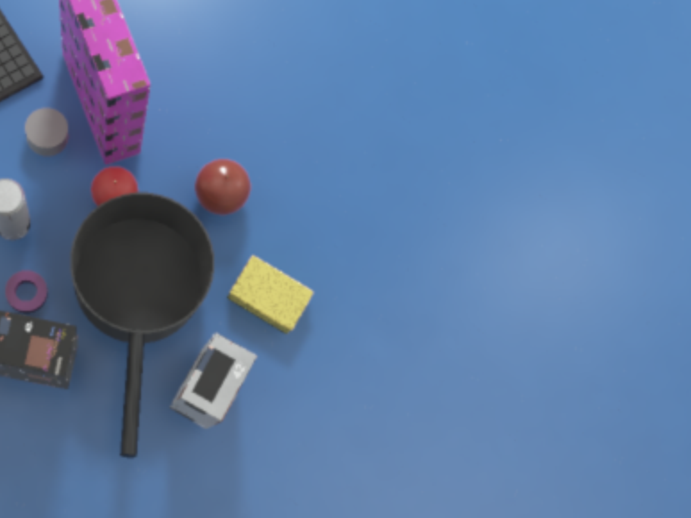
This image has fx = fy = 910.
Q1. Is the separation between the cylinder at (47,131) and the camera under 2.5 m? Reply YES or NO.
A1. YES.

Q2. Camera-to-box at (0,343) range?
A2. 1.09 m.

Q3. which is deeper pixel (299,116) or the can at (8,208)
A3. Pixel (299,116).

